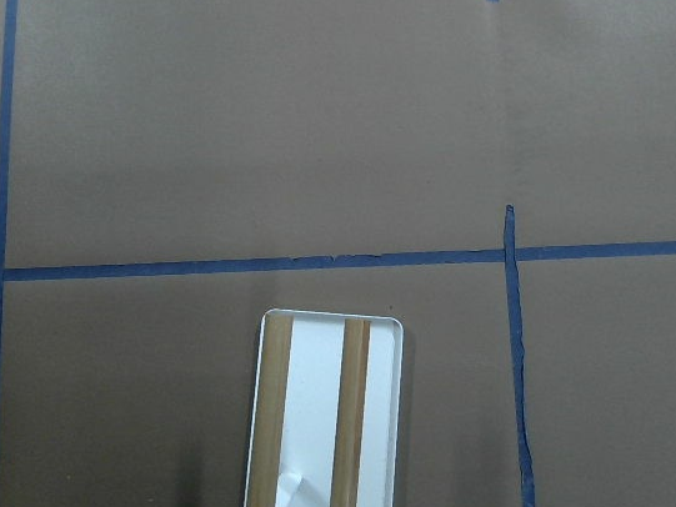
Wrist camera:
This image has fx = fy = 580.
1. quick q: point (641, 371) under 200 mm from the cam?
no
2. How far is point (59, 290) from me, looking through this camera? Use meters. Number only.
0.465
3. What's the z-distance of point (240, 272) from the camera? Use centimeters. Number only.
45.5
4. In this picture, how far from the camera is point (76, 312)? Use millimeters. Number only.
462
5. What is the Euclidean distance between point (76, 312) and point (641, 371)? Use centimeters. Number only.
43.1
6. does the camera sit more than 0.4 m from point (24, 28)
yes
